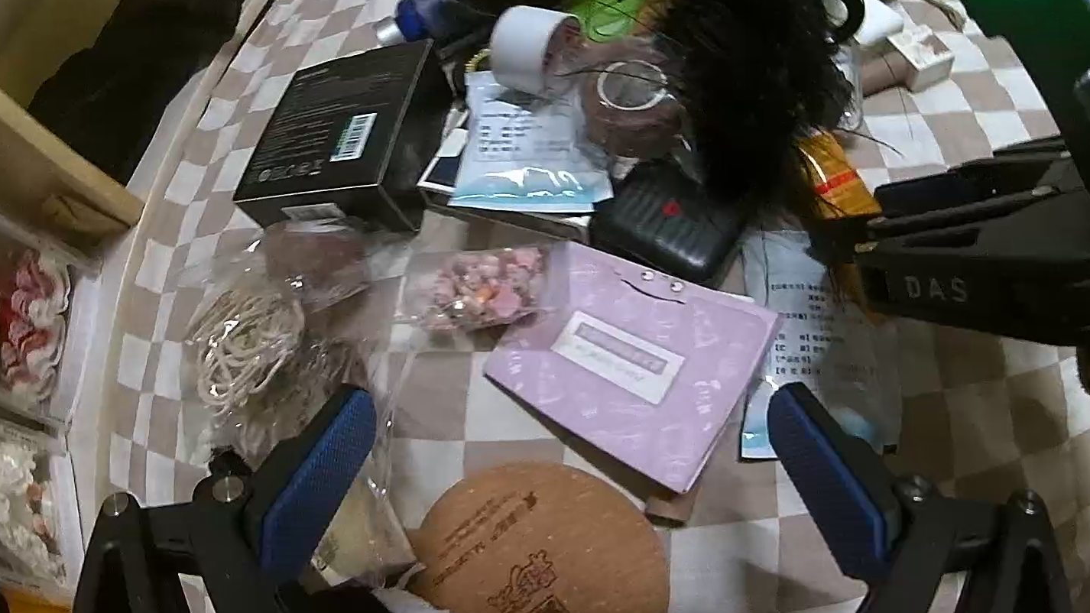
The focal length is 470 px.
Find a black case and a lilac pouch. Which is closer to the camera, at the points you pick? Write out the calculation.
Black case: at (671, 218), depth ≈ 18.5 cm
Lilac pouch: at (634, 355), depth ≈ 15.9 cm
Compare the depths: 15.9 < 18.5
Closer to the camera: lilac pouch
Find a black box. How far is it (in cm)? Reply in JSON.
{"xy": [342, 134], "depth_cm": 20.5}
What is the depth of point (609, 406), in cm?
15.2
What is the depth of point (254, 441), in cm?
15.9
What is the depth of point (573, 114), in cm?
20.5
